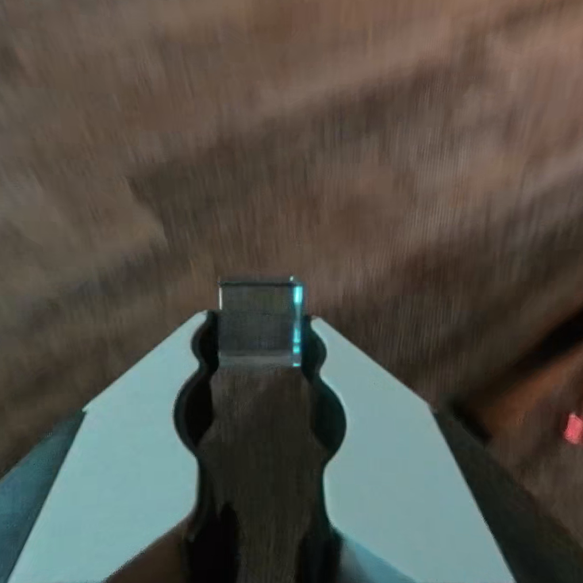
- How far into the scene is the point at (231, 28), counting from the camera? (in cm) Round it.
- 125 cm
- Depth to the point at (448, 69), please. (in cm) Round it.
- 131 cm
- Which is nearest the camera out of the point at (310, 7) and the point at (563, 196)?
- The point at (563, 196)
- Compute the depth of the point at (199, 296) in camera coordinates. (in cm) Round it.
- 76 cm
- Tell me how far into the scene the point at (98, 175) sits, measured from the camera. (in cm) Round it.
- 88 cm
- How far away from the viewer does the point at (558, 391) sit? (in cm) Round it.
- 77 cm
